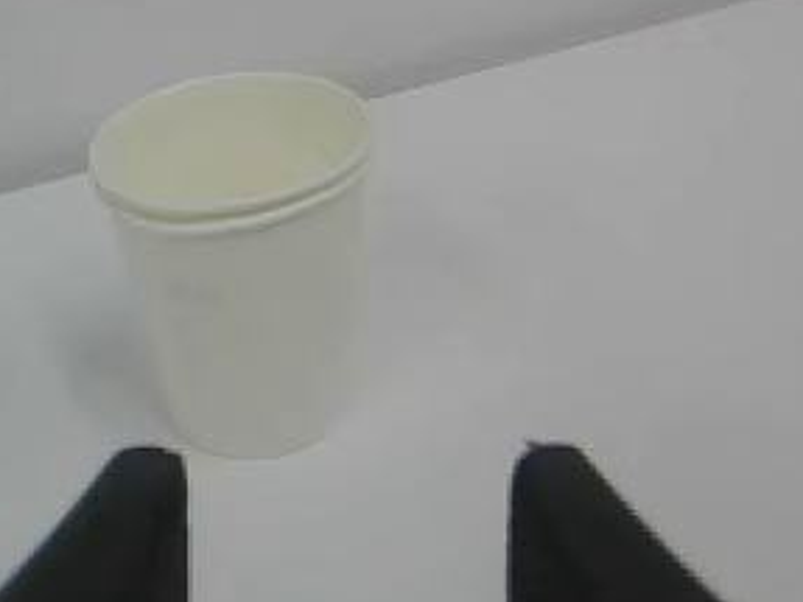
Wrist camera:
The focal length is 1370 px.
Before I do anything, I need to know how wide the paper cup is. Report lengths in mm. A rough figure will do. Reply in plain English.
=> About 60 mm.
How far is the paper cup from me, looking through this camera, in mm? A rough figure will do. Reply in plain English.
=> Looks like 331 mm.
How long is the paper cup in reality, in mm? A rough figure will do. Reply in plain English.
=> My estimate is 103 mm.
